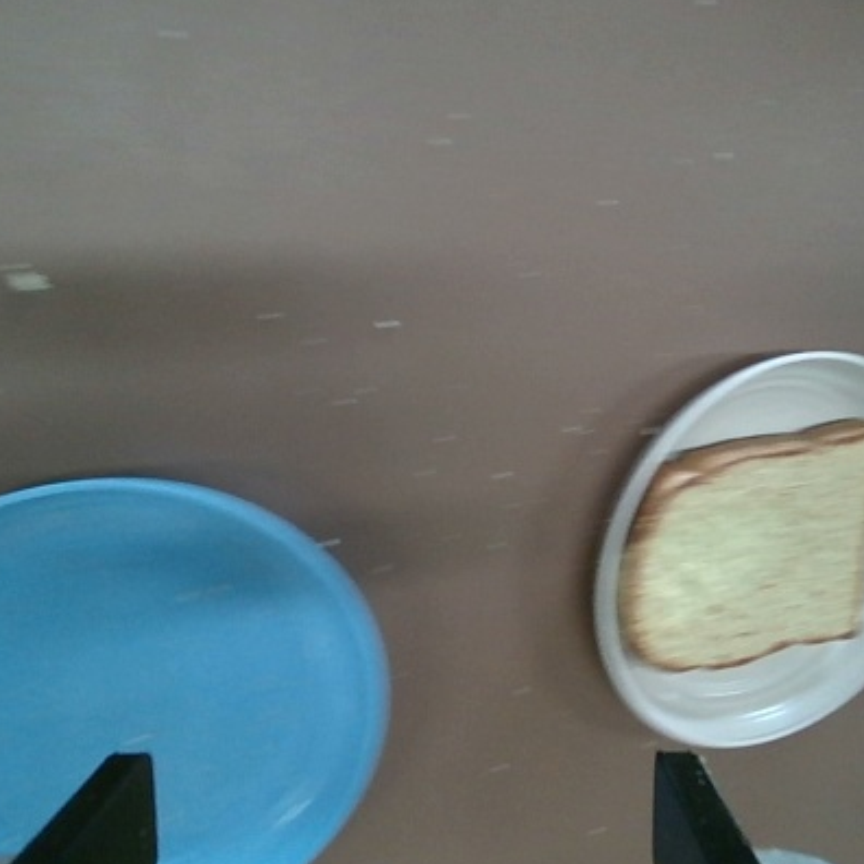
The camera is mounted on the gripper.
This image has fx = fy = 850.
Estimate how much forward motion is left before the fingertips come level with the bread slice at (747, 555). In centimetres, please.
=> 23.3 centimetres
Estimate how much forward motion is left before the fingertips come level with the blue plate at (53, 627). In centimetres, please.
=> 13.7 centimetres
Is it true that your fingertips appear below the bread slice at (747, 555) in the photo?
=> Yes
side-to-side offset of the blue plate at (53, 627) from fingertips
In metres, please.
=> 0.137 metres left
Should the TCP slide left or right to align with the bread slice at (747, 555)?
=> Right
